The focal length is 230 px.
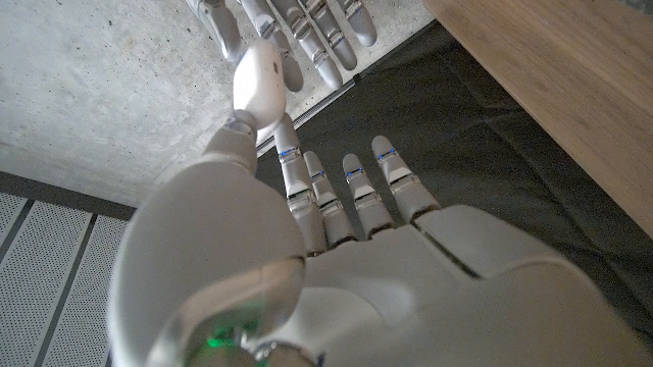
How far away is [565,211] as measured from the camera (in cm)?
37.4

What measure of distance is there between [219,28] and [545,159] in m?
0.54

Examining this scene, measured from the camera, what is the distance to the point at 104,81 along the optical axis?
713 mm

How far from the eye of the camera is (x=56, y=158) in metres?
0.89

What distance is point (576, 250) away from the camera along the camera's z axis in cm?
35.5

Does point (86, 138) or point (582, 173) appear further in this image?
point (86, 138)

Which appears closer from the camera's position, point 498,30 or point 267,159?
point 498,30

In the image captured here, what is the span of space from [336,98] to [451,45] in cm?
37.7

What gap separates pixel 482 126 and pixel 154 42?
0.89 m

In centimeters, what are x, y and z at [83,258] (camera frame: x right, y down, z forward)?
(-103.4, 27.5, 98.5)

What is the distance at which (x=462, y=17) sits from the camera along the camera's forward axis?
50.0 centimetres

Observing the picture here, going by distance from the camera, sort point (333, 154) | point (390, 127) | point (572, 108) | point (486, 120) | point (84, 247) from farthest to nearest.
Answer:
point (84, 247) > point (333, 154) > point (390, 127) > point (486, 120) > point (572, 108)

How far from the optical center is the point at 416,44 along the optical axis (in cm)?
69.9

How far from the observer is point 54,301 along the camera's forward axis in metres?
0.88

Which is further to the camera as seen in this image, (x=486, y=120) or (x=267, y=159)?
(x=267, y=159)

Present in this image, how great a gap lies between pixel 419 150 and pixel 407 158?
0.109 ft

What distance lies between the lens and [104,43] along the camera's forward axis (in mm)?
639

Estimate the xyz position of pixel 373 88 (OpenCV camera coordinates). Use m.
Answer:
(0.171, -0.305, 0.742)

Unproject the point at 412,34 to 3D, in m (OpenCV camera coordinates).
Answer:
(0.293, -0.460, 0.730)

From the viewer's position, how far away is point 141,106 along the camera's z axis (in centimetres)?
79.8

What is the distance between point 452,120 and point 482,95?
7.5 centimetres

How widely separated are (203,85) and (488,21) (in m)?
0.80

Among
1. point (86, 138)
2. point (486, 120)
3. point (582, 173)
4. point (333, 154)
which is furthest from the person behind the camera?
point (86, 138)
